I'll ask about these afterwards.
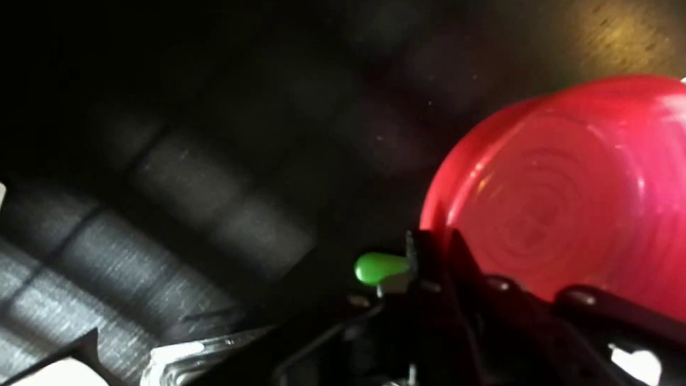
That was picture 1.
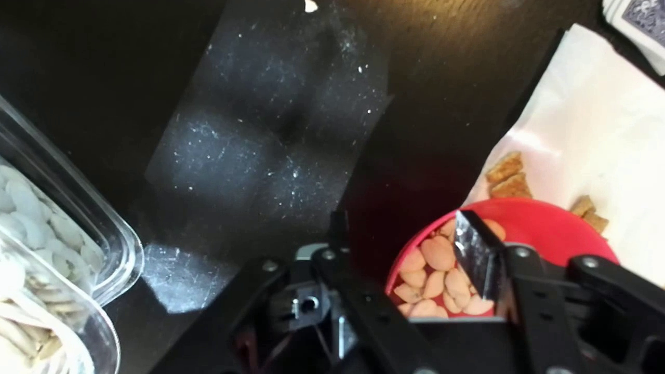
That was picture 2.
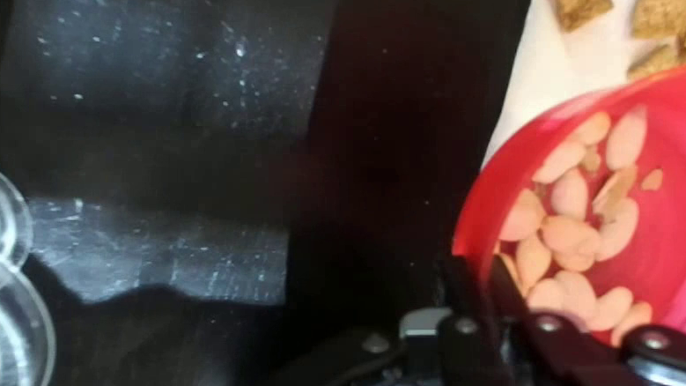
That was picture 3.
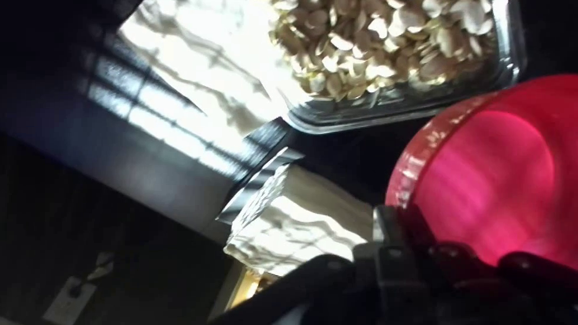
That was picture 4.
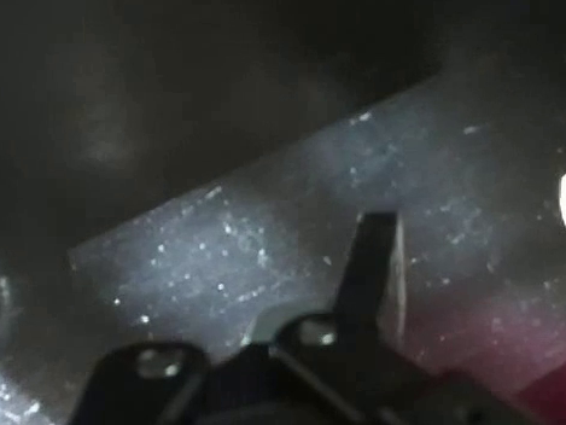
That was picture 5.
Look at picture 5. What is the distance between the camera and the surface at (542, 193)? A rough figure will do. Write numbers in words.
seventeen centimetres
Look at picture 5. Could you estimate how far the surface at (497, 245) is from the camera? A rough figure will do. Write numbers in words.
seventeen centimetres
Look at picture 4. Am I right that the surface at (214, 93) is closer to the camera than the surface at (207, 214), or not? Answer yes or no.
yes
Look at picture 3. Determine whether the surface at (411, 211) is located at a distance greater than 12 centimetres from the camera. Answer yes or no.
yes
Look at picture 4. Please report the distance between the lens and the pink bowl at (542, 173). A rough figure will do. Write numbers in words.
nineteen centimetres
